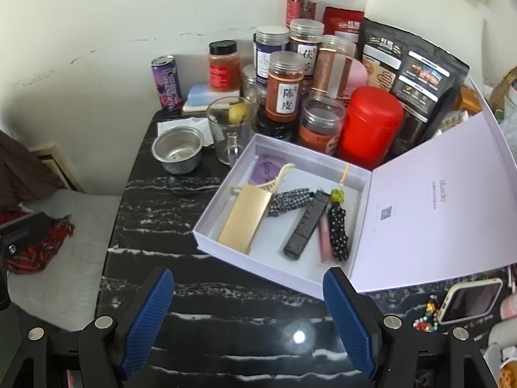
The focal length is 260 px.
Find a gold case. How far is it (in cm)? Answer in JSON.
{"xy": [246, 219], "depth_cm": 36.0}
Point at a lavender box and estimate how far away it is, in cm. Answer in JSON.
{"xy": [275, 275], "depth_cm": 33.4}
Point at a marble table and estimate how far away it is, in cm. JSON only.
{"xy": [212, 374], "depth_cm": 28.3}
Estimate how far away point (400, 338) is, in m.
0.063
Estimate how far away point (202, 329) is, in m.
0.320
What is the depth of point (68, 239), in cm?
69.6
